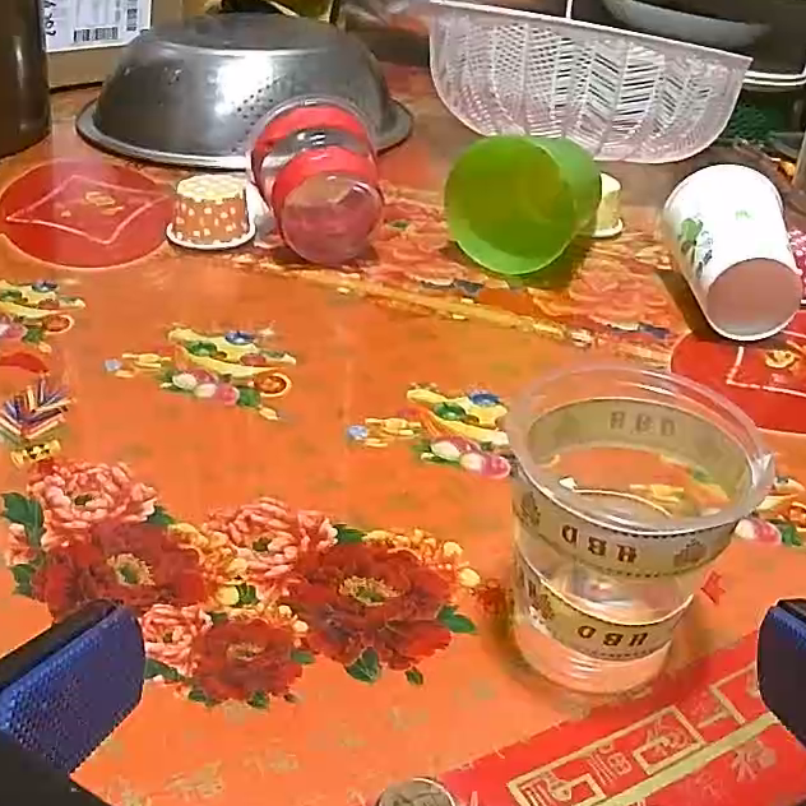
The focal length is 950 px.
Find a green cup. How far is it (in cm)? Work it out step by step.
Pixel: (518, 202)
Edge pixels: (522, 137), (522, 278)
Size in the image = 278 - 137 = 141 px
Real size ≈ 7.3 cm
Depth = focal length · real size / size in the image = 950 · 7.3 / 141 = 49.2 cm
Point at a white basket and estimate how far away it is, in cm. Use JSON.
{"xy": [583, 74], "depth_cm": 56.2}
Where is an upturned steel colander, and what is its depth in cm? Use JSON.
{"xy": [237, 86], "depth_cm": 59.0}
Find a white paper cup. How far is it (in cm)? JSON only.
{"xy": [736, 253], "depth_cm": 43.2}
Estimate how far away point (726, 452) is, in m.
0.258
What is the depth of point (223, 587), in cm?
28.8
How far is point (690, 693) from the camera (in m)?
0.270
